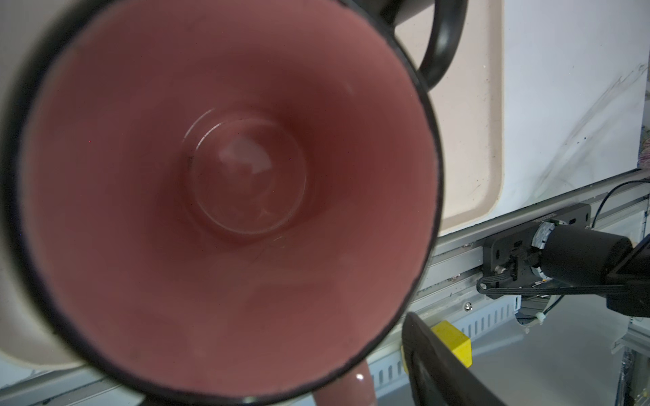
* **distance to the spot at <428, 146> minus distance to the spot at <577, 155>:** -24 cm
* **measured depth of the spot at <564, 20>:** 25 cm
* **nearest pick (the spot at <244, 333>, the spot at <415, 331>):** the spot at <244, 333>
